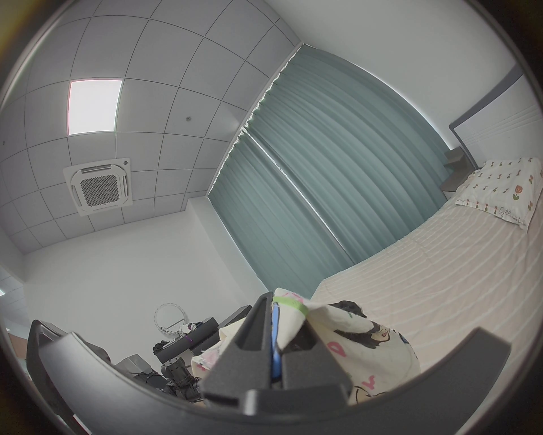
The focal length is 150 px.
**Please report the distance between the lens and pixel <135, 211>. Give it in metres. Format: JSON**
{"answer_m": 2.04}

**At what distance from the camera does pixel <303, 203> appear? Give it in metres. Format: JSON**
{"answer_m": 1.87}

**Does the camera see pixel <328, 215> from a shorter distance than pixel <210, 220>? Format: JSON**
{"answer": true}

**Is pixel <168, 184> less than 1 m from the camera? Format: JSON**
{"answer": false}

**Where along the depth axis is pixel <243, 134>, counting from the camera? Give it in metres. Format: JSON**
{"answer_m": 2.20}

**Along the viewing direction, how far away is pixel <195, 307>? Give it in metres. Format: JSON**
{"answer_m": 2.03}

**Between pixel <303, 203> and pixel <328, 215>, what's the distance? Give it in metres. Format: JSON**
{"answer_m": 0.36}

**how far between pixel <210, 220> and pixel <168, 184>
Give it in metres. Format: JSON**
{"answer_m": 1.06}

